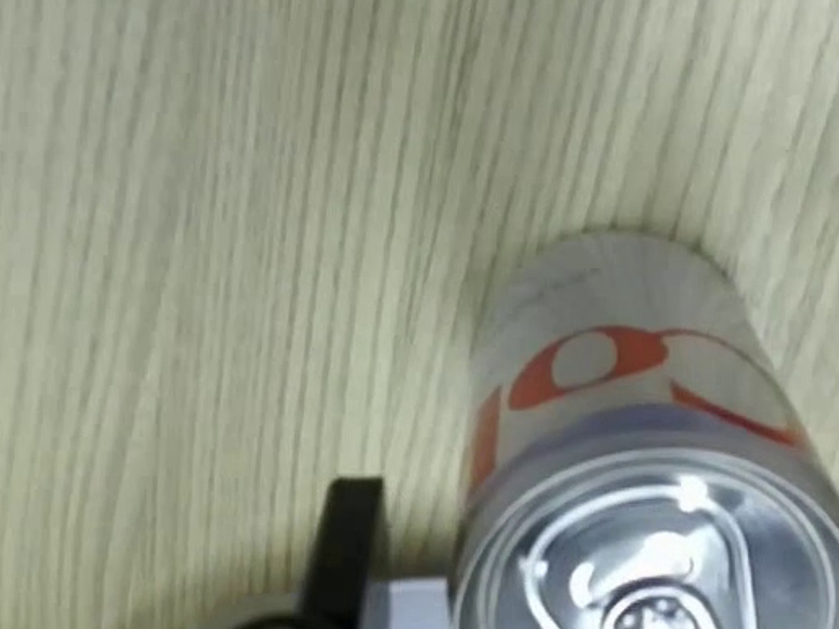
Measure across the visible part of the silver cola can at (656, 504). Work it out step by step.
True span ≈ 4.9 cm
Edges: (460, 533), (828, 480)
Apparent span = √((828 − 460)² + (533 − 480)²) = 372 px
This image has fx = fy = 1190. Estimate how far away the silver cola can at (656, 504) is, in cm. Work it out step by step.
Distance from the camera = focal length × true span ÷ apparent span = 1190 × 4.9 ÷ 372 = 15.7 cm
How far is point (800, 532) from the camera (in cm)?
15.2
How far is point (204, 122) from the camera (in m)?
0.244
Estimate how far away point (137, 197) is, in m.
0.251
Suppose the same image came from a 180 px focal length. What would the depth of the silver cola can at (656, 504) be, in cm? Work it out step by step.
Distance from the camera = focal length × true span ÷ apparent span = 180 × 4.9 ÷ 372 = 2.4 cm
